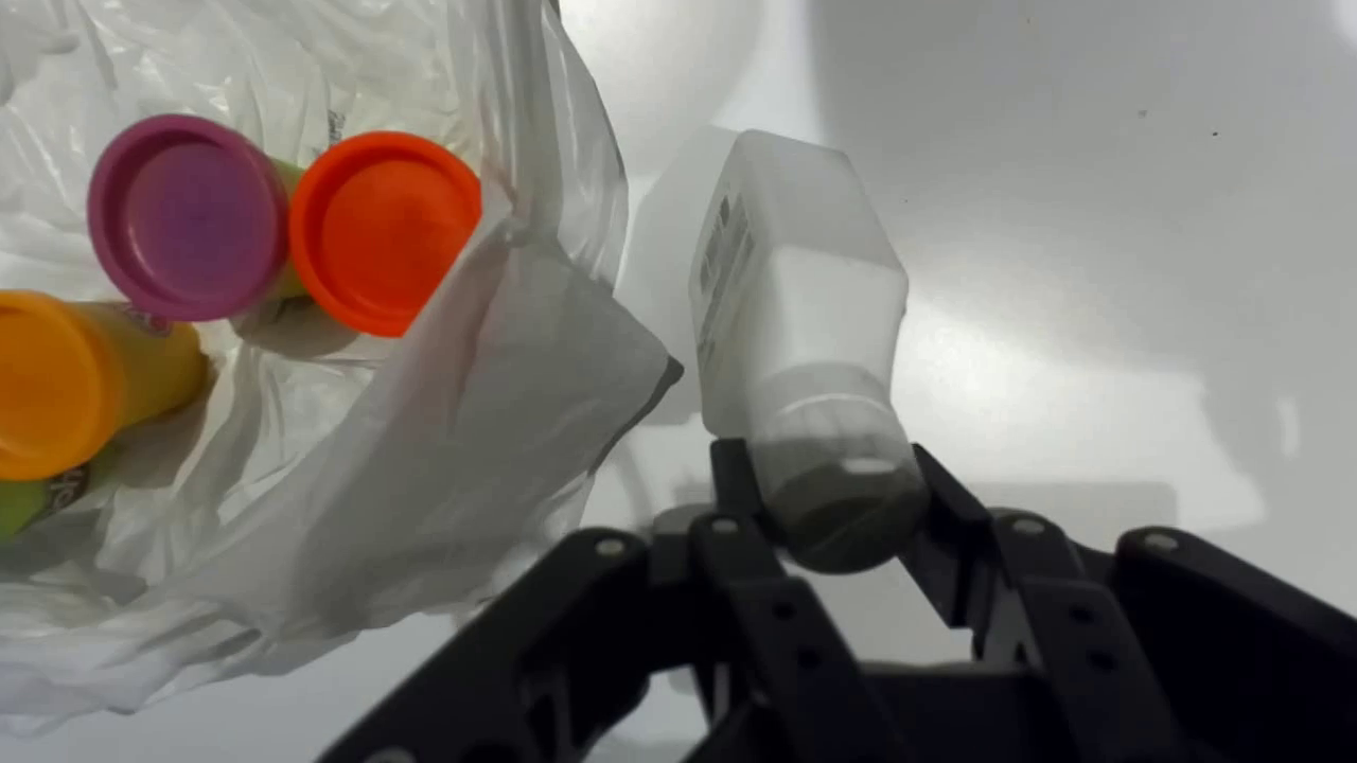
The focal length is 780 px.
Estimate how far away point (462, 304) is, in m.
0.179
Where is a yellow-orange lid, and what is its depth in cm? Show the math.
Position in the image: (58, 367)
Edge pixels: (62, 302), (62, 471)
Span in pixels = 471 − 302 = 169 px
True span ≈ 4.4 cm
Distance = focal length × true span ÷ span in pixels = 780 × 4.4 ÷ 169 = 20.3 cm
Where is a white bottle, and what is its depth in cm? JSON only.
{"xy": [798, 287], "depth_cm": 15.8}
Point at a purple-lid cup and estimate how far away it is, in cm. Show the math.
Position in the image: (191, 187)
Edge pixels: (176, 319), (202, 119)
Span in pixels = √((202 − 176)² + (319 − 119)²) = 202 px
True span ≈ 5.0 cm
Distance = focal length × true span ÷ span in pixels = 780 × 5.0 ÷ 202 = 19.3 cm
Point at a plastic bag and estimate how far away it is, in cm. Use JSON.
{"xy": [336, 501], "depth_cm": 18.2}
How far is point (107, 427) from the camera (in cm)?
20.8
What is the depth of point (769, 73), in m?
0.235
